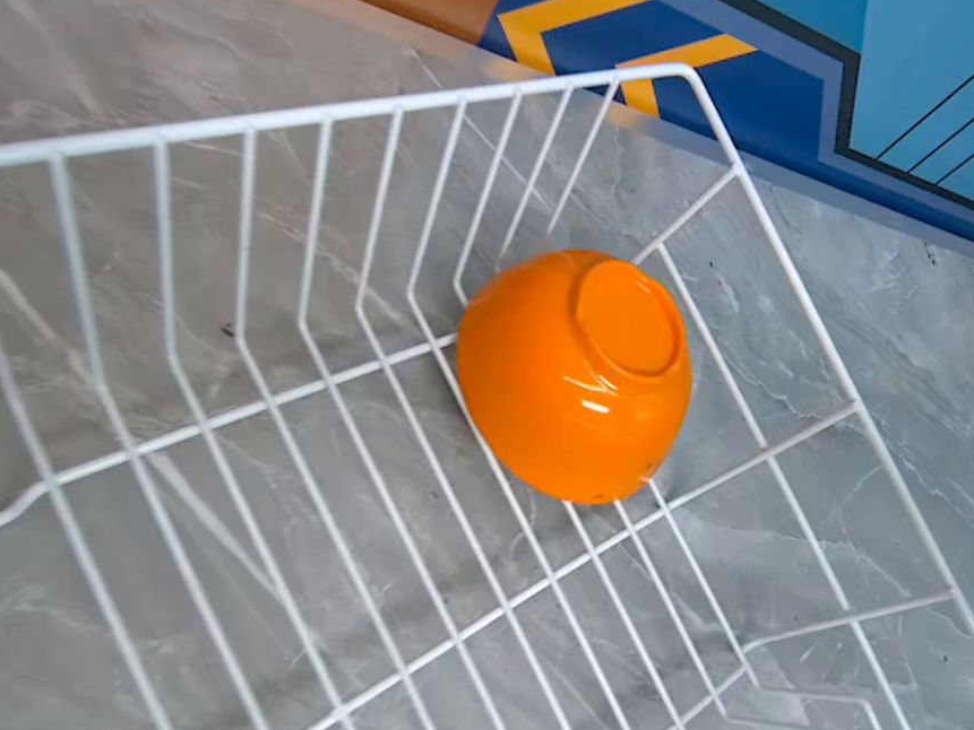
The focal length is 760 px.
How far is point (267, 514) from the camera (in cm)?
30.5
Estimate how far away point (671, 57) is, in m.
0.491
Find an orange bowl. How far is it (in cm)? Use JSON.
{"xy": [574, 377], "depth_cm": 31.5}
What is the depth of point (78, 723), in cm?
25.6
